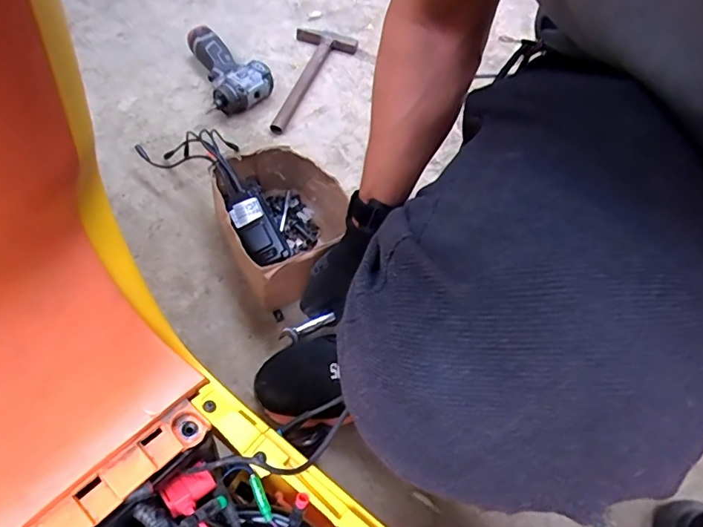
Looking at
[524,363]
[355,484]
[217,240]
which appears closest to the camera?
[524,363]

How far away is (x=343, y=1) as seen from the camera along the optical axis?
1.105 metres

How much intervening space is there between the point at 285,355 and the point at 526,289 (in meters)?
0.460

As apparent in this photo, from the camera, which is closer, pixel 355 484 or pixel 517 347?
pixel 517 347

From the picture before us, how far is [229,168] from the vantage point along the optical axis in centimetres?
64.3

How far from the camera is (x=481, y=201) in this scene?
17.2cm

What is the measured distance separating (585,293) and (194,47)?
94.7 cm

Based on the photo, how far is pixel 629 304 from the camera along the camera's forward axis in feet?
0.459

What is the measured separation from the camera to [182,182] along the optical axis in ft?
2.528

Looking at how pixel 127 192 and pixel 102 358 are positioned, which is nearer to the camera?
pixel 102 358

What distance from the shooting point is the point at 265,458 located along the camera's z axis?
321 mm

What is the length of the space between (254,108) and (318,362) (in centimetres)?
52.2

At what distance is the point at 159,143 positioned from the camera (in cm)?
81.0

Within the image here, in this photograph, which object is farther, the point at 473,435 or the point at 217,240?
the point at 217,240

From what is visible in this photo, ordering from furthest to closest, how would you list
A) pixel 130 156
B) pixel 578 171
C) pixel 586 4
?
pixel 130 156, pixel 586 4, pixel 578 171

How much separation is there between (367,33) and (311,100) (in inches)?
9.46

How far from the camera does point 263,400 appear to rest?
0.544 meters

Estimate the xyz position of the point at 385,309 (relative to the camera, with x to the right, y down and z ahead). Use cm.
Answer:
(1.1, 1.5, 16.4)

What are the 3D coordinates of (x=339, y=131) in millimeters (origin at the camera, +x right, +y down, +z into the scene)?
(-22, -232, 856)

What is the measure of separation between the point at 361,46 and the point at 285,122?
0.268 metres

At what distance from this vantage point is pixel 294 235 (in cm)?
71.8

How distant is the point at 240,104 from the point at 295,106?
0.097m

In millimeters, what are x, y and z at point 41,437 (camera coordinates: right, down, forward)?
(-169, 95, 253)
